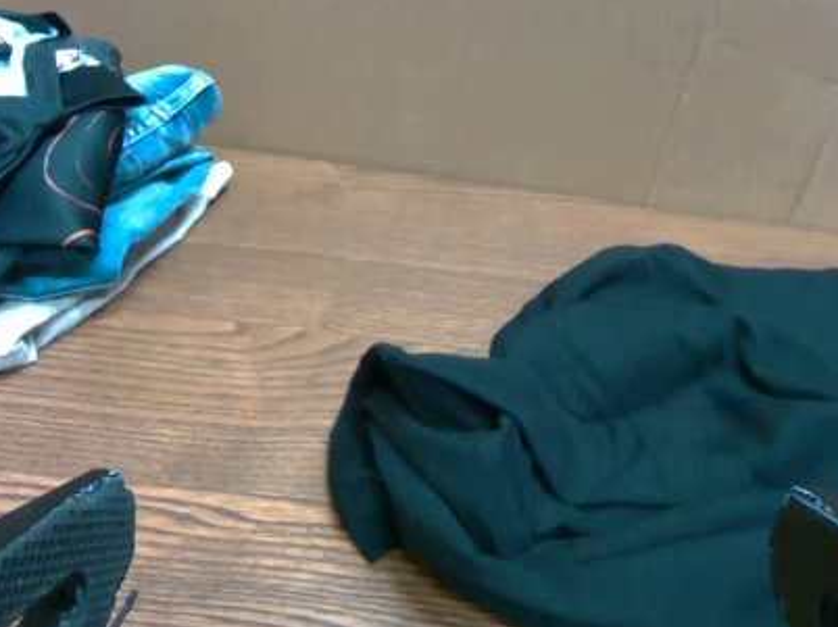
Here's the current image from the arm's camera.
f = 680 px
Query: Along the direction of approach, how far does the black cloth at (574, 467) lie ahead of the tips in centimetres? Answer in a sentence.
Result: The forward offset of the black cloth at (574, 467) from the gripper's fingertips along the gripper's pointing direction is 18.0 centimeters.
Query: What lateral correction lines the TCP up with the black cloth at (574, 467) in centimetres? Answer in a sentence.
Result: The side-to-side move that centers the gripper on the black cloth at (574, 467) is 5.5 centimeters to the right.
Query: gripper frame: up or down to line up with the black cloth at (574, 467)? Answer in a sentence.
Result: In gripper coordinates, the vertical direction toward the black cloth at (574, 467) is down.
